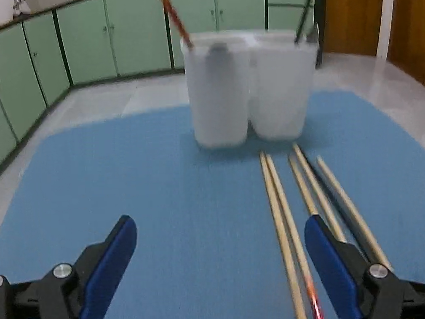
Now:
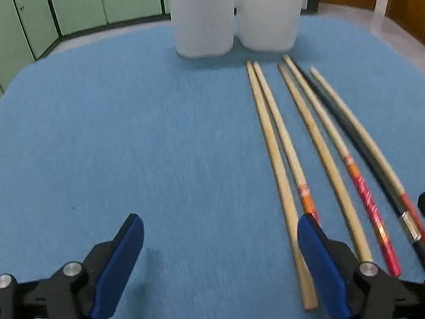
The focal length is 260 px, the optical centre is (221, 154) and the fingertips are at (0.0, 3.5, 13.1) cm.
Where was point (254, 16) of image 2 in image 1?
[266, 108]
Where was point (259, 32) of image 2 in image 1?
[271, 123]
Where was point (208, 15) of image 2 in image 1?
[225, 110]
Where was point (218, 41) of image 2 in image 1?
[234, 134]
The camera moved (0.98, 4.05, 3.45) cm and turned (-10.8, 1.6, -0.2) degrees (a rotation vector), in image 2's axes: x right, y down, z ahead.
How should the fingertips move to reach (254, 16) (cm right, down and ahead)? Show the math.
Match in image 1: (266, 108)
Lens distortion: too large to triangulate
Estimated depth ~ 24.9 cm
Right of the camera ~ 3.6 cm
Down from the camera ~ -14.8 cm
Offset = (right, down, depth) - fingertips = (3.6, -14.8, 24.9) - (0.0, 3.5, 13.1) = (3.6, -18.3, 11.8) cm
Between the fingers? no
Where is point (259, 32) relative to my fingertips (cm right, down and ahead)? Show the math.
Match in image 1: (271, 123)
Lens distortion: too large to triangulate
Estimated depth ~ 26.3 cm
Right of the camera ~ 4.2 cm
Down from the camera ~ -13.5 cm
Offset = (right, down, depth) - fingertips = (4.2, -13.5, 26.3) - (0.0, 3.5, 13.1) = (4.2, -17.0, 13.2) cm
Between the fingers? no
